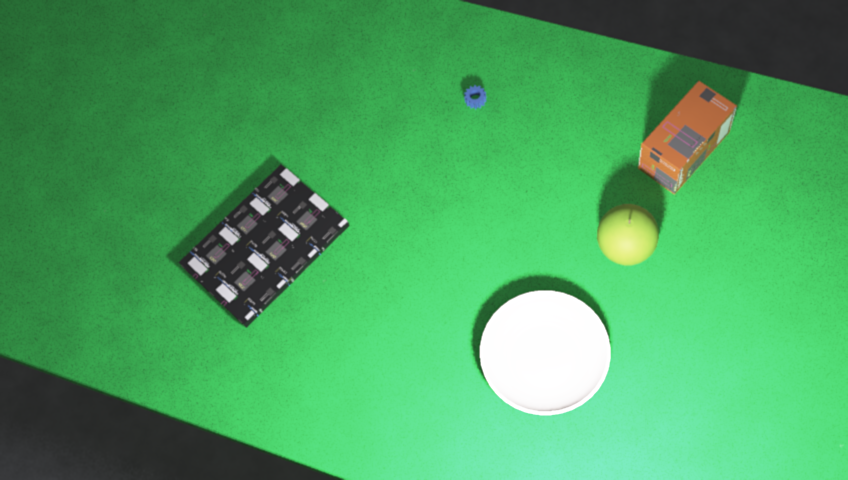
What's the range from the camera to the bowl seen at (545, 352) (feet)? Leave out the unit.
4.9

Can you estimate how far the box seen at (686, 137) is from the gear seen at (472, 93) (feet)? Leave out the unit.
1.1

Guess how far the gear seen at (472, 93) is from the lens. Answer in feet. Leave out the unit.
5.4

Give me the direct distance from the bowl seen at (545, 352) to the book seen at (264, 245). Answer in feet. Leave out the unit.
1.4

From where this photo was taken, how far away is the book seen at (264, 245) (feet)? Leave out the unit.
5.2

Could you estimate how far the box seen at (686, 137) is from the camera (feet)? Leave out the unit.
4.9

